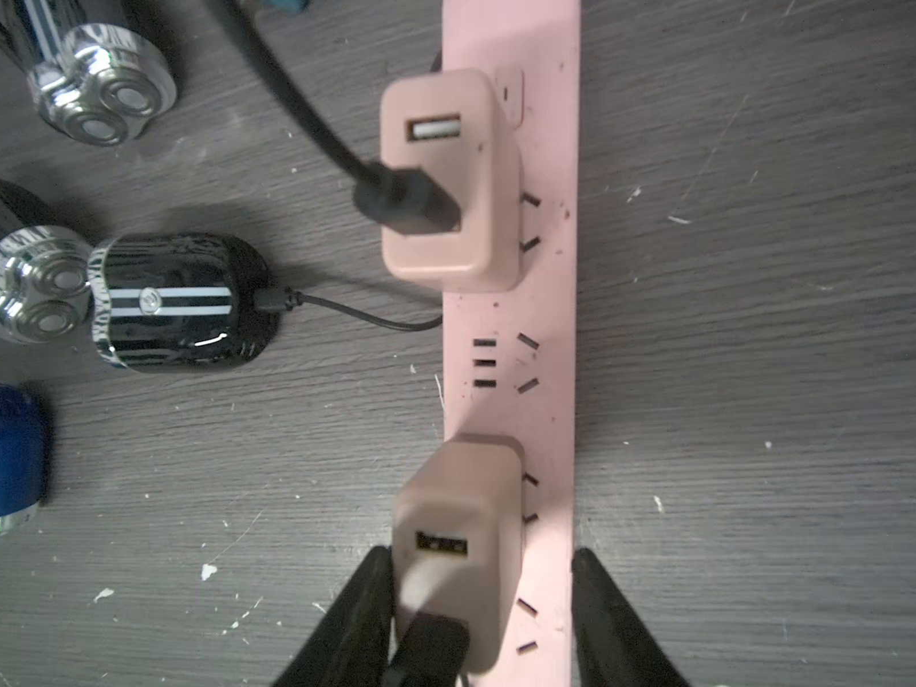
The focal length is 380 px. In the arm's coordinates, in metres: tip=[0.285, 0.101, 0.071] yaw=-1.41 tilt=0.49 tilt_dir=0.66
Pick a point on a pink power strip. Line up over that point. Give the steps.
Pink power strip: pixel (510, 397)
Spot straight below the gripper: (499, 565)
Error right in the image ≈ -0.003 m
Error up in the image ≈ 0.035 m
Image right, in the arm's axes = (cos(yaw), sin(yaw)) = (cos(-1.41), sin(-1.41)) = (0.160, -0.987)
Image up, in the arm's axes = (-sin(yaw), cos(yaw)) = (0.987, 0.160)
Move = error right × image right + error up × image up = -0.003 × (0.160, -0.987) + 0.035 × (0.987, 0.160) = (0.034, 0.009) m
Goal = tip + move = (0.285, 0.101) + (0.034, 0.009) = (0.319, 0.110) m
Distance to move = √(0.034² + 0.009²) = 0.035 m
Lined up before moving (within 0.02 m)? 0.035 ≥ 0.02, so no
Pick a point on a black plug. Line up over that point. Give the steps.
Black plug: pixel (407, 201)
Spot straight below the gripper: (499, 565)
Error right in the image ≈ -0.014 m
Error up in the image ≈ 0.077 m
Image right, in the arm's axes = (cos(yaw), sin(yaw)) = (cos(-1.41), sin(-1.41)) = (0.160, -0.987)
Image up, in the arm's axes = (-sin(yaw), cos(yaw)) = (0.987, 0.160)
Move = error right × image right + error up × image up = -0.014 × (0.160, -0.987) + 0.077 × (0.987, 0.160) = (0.074, 0.026) m
Goal = tip + move = (0.285, 0.101) + (0.074, 0.026) = (0.359, 0.127) m
Distance to move = √(0.074² + 0.026²) = 0.078 m
Lined up before moving (within 0.02 m)? 0.078 ≥ 0.02, so no
